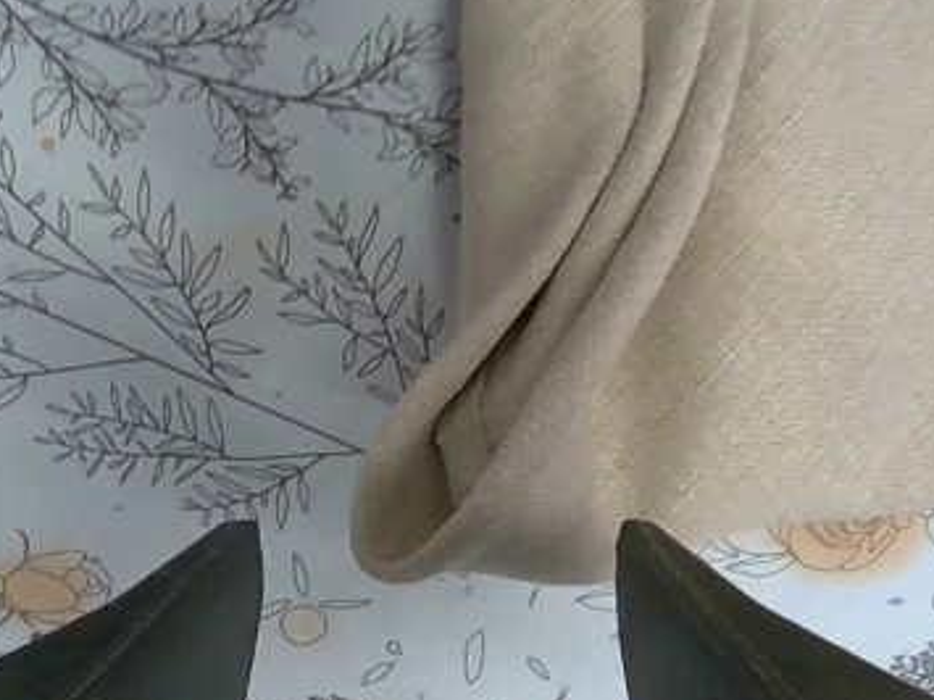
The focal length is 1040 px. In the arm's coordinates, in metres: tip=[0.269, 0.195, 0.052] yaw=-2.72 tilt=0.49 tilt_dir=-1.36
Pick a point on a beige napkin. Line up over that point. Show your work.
Beige napkin: at (874, 80)
Going straight down, the gripper lands at: (436, 547)
Gap right in the image ≈ 0.076 m
Gap up in the image ≈ 0.060 m
Image right, in the arm's axes = (cos(yaw), sin(yaw)) = (cos(-2.72), sin(-2.72)) = (-0.912, -0.409)
Image up, in the arm's axes = (-sin(yaw), cos(yaw)) = (0.409, -0.912)
Move = gap right · image right + gap up · image up = 0.076 · (-0.912, -0.409) + 0.060 · (0.409, -0.912) = (-0.045, -0.086) m
New position = tip + move = (0.269, 0.195) + (-0.045, -0.086) = (0.224, 0.109) m
Distance to move = √((-0.045)² + (-0.086)²) = 0.097 m
Lined up already (within 0.02 m)? 0.097 ≥ 0.02, so no
